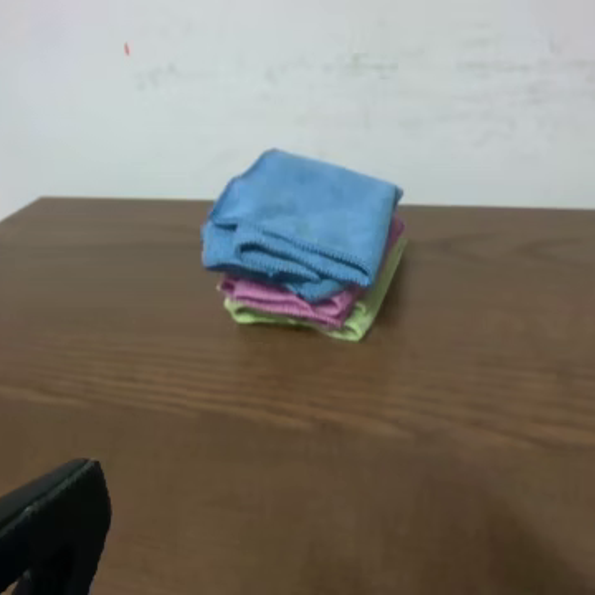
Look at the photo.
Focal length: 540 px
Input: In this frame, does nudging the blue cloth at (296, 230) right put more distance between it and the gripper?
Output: nope
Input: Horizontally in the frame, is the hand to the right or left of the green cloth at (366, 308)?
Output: left
